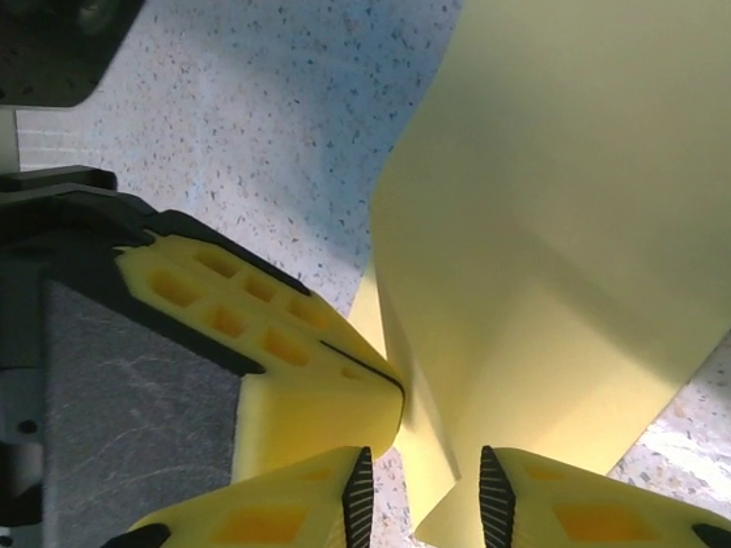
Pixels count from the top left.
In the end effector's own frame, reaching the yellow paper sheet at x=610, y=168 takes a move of 2 in right, 2 in up and 2 in forward.
